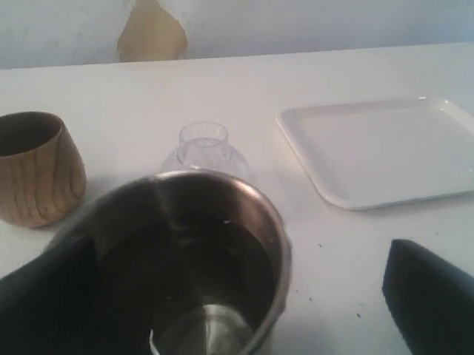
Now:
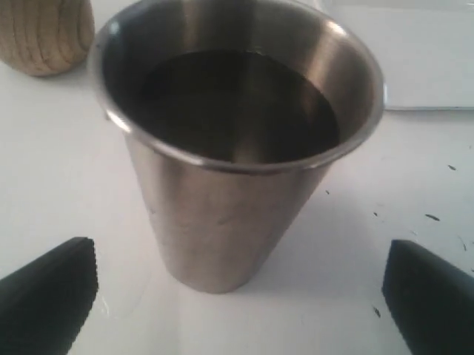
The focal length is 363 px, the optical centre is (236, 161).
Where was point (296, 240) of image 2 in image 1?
out of view
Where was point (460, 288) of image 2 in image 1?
on the gripper
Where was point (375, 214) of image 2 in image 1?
[355, 319]
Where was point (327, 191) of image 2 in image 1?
[308, 303]
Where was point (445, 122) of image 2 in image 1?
[406, 213]
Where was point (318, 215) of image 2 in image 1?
[302, 330]
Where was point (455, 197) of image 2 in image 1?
hidden
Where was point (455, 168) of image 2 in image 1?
hidden
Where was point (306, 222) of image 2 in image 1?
[292, 339]
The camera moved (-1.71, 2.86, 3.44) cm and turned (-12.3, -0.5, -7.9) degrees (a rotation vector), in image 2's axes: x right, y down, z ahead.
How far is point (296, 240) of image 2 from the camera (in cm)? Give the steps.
In image 1: out of view, so can't triangulate
Depth ≈ 20.9 cm
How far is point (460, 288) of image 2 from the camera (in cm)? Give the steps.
In image 1: it moves with the camera, so can't triangulate
Depth ≈ 8.6 cm
